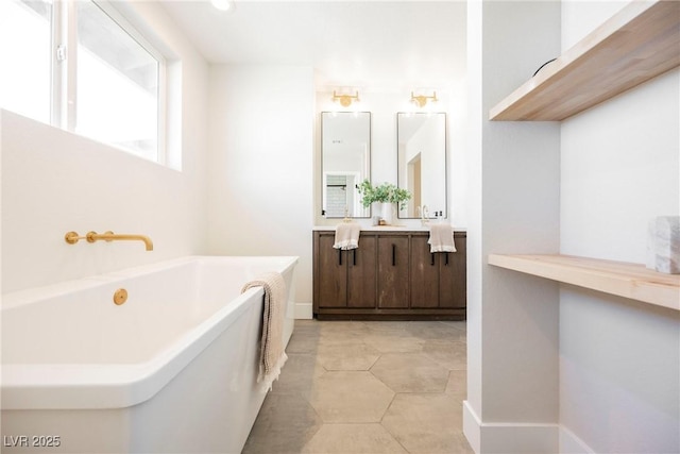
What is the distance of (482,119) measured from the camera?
117 cm

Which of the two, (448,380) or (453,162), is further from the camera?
(453,162)

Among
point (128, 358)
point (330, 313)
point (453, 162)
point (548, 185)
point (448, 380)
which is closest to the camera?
point (548, 185)

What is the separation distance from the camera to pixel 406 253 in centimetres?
282

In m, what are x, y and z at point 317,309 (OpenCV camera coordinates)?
(-0.22, 0.81, 2.84)

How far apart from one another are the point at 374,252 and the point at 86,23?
2.57 meters

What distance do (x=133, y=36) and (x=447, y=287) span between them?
326cm

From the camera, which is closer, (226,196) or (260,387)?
(260,387)

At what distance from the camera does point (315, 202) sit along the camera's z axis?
133 inches

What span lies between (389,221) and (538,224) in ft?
7.38

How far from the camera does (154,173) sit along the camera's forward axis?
6.72 ft

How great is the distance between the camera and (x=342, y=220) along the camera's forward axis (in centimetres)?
341

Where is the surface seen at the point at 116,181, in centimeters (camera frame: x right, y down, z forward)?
(-129, -26, 168)

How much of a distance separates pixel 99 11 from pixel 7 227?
4.98 ft

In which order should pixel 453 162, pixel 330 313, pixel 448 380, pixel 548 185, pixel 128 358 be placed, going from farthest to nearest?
1. pixel 453 162
2. pixel 330 313
3. pixel 448 380
4. pixel 128 358
5. pixel 548 185

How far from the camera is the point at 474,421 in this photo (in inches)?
47.1

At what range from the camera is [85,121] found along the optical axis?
164 cm

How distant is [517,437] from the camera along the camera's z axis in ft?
3.74

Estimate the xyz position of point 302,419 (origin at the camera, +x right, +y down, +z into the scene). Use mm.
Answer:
(-178, 906, 1367)

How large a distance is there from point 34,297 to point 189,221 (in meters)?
1.52

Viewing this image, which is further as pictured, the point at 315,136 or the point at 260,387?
the point at 315,136

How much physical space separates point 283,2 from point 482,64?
1.72m

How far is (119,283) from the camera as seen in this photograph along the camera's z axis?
1413 mm
